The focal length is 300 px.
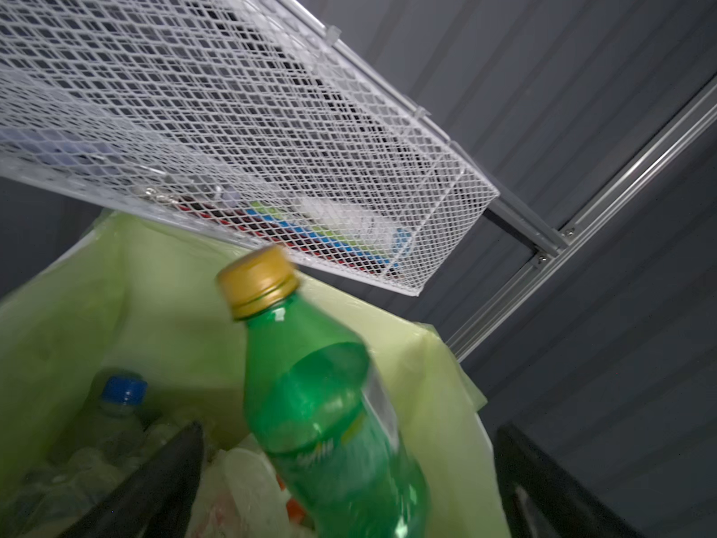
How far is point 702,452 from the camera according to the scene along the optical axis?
39.9 cm

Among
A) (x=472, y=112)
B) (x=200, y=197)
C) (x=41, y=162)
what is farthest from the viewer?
(x=472, y=112)

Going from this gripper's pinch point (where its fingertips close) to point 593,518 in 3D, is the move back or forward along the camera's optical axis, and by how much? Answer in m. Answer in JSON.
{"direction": "back", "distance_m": 0.031}

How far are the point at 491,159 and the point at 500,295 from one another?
0.313 m

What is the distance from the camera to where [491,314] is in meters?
0.627

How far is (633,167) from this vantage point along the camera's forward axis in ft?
1.616

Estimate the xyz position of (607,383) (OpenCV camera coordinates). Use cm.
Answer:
(38.5, 16.7, 48.2)

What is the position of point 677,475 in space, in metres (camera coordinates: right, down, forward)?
(0.417, 0.253, 0.409)

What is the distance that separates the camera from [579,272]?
1.786ft

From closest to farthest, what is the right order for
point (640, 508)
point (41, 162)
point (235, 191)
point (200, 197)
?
point (41, 162) → point (200, 197) → point (235, 191) → point (640, 508)

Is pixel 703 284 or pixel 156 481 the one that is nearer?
pixel 156 481

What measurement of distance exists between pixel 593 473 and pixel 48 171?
0.680 metres

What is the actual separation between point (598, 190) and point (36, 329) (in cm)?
67.9

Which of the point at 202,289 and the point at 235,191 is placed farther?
the point at 202,289

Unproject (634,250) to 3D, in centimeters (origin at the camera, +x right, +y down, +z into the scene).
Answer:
(43.7, -2.7, 49.5)

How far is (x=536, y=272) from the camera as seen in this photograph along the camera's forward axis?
57.4 centimetres

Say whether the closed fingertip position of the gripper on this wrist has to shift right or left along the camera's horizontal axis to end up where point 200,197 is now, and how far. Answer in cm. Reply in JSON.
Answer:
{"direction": "left", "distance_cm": 8.2}

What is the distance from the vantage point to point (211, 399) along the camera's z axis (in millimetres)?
294

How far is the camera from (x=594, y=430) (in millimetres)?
480

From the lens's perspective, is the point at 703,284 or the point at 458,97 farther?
the point at 703,284

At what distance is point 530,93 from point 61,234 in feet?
1.582

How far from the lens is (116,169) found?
13.7cm

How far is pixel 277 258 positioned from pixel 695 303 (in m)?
0.588

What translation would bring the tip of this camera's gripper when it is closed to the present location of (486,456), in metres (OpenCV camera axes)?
(0.096, 0.075, 0.126)

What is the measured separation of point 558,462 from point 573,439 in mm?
44

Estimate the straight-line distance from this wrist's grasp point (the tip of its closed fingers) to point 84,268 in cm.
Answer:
15.7

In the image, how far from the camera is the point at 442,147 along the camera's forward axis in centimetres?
18.1
